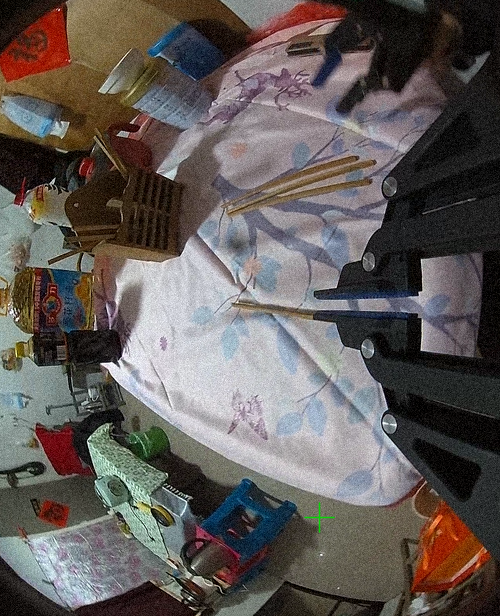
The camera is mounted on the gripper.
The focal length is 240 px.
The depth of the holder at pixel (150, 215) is 33.8 centimetres.
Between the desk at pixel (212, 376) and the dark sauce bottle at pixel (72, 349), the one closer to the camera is the desk.
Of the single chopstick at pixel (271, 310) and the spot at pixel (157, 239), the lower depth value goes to the single chopstick at pixel (271, 310).
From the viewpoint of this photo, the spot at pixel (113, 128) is 38.4 centimetres away.
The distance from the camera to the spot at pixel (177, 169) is 41.0 centimetres.
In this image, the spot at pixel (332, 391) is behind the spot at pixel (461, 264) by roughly 7.7 centimetres.
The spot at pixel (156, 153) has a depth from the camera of 45.6 centimetres.
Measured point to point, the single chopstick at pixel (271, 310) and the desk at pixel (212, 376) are 13.4 centimetres apart.
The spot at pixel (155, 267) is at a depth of 42.9 centimetres.
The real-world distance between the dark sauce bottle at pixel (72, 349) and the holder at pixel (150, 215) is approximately 33.0 centimetres.
